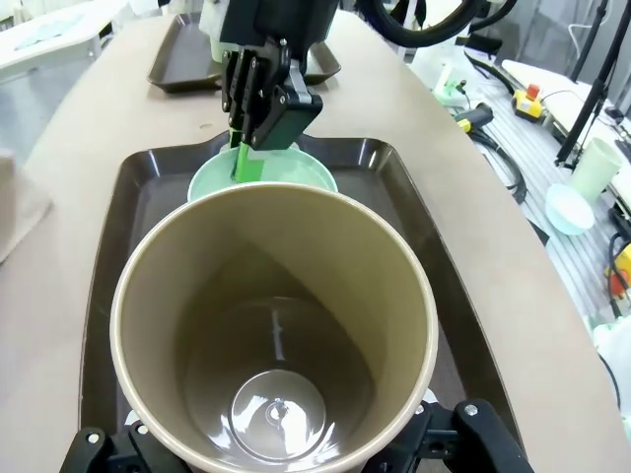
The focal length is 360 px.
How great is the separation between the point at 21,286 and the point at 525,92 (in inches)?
45.71

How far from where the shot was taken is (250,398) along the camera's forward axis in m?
0.20

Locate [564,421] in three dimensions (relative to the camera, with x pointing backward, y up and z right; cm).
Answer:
(-22.2, -15.2, 22.0)

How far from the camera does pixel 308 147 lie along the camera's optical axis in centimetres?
37.0

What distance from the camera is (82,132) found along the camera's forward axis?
0.40 meters

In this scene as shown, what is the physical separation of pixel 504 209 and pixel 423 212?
0.448ft

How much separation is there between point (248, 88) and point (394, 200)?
0.19m

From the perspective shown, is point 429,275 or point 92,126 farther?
point 92,126

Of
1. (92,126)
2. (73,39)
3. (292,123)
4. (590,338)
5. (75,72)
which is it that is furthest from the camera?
(75,72)

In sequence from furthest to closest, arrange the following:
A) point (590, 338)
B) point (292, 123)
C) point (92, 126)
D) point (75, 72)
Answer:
point (75, 72), point (92, 126), point (590, 338), point (292, 123)

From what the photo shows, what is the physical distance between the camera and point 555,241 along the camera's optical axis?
55.1cm

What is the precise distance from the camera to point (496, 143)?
2.309 ft

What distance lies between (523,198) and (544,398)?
481mm

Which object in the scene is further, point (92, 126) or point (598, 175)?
point (598, 175)

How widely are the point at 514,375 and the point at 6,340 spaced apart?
43.3cm

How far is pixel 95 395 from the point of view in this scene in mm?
196

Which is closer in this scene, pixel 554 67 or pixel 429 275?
pixel 429 275

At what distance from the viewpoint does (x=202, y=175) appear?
28.1 centimetres

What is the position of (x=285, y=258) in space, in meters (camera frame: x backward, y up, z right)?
(-0.157, -0.006, -0.010)

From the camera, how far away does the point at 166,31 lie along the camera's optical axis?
25.32 inches

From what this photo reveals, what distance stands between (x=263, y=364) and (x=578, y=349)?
0.977ft

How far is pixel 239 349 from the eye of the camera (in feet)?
0.61

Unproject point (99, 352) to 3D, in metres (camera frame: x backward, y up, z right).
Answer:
(-0.217, -0.077, -0.149)
